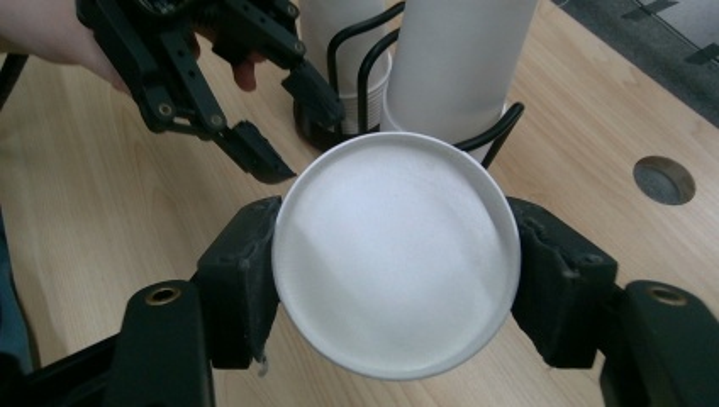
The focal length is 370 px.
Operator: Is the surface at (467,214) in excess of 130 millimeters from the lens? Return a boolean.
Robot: False
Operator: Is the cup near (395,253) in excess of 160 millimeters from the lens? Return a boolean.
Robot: False
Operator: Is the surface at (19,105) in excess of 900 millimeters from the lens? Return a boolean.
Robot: False
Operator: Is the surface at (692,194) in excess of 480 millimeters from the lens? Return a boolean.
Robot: False
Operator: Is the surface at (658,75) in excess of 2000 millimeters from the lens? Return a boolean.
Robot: False
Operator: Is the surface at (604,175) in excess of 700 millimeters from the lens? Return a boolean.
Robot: False
